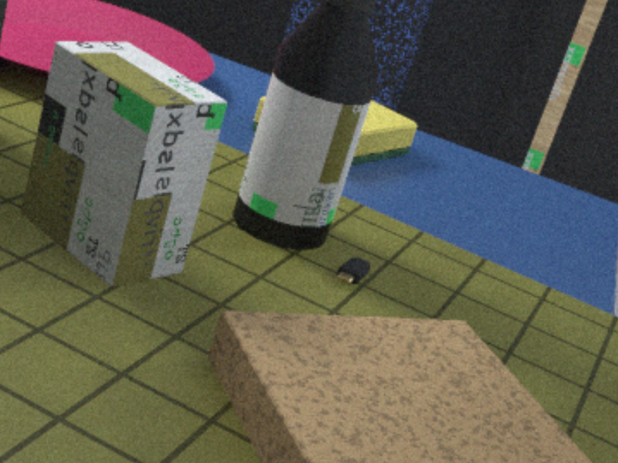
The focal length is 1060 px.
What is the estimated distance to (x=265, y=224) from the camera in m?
0.593

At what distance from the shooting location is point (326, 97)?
56.1cm

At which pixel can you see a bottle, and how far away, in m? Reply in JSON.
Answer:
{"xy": [312, 119], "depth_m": 0.566}

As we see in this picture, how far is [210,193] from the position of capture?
0.637 meters

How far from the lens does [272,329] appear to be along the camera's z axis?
0.459 meters

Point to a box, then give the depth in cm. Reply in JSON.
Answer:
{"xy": [121, 159], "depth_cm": 48.7}

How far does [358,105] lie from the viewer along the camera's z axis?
0.572 metres

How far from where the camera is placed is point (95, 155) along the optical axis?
49.9cm
